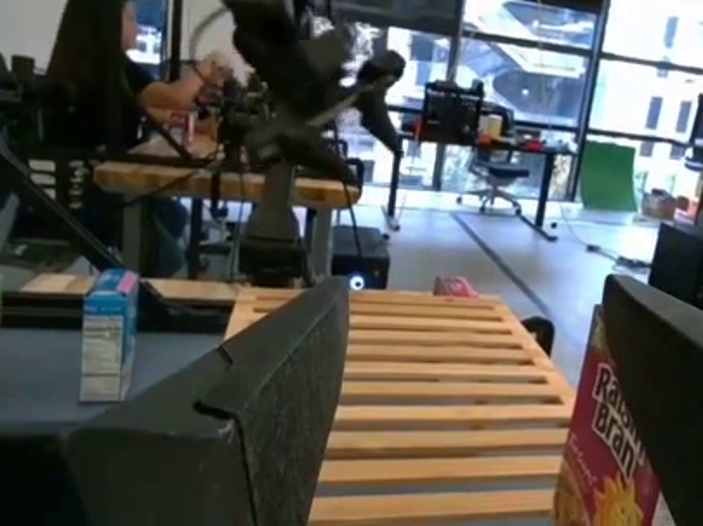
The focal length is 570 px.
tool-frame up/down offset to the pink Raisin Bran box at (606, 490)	down: 0.111 m
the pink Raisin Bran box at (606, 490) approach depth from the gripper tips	0.062 m
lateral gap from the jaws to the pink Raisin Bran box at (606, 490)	right: 0.053 m
